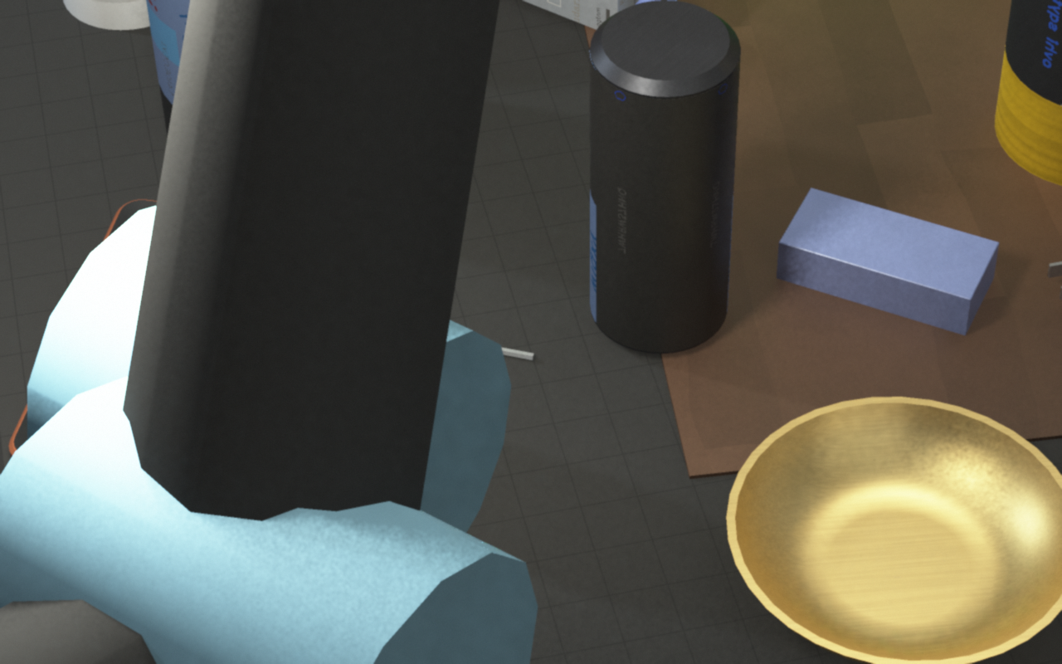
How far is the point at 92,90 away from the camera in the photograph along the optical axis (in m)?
1.102

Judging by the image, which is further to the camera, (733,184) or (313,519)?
(733,184)

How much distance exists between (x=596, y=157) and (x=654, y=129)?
36mm

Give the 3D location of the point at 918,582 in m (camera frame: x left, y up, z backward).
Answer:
(-0.135, -0.087, -0.898)

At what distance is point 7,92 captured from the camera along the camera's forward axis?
110.3 centimetres

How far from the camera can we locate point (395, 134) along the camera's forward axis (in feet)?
1.768

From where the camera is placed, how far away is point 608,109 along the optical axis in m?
0.904

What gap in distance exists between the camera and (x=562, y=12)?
1.127m

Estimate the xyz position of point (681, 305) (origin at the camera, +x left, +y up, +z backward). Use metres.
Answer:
(-0.056, 0.010, -0.960)

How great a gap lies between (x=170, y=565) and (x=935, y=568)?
17.24 inches

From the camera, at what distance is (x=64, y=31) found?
1.132 metres

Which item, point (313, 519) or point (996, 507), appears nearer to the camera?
point (313, 519)

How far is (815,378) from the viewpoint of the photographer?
972mm

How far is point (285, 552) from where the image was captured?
0.522m

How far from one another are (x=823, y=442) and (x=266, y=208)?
0.430 metres

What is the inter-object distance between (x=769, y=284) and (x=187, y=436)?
505 millimetres

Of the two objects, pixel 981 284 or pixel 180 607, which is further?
pixel 981 284
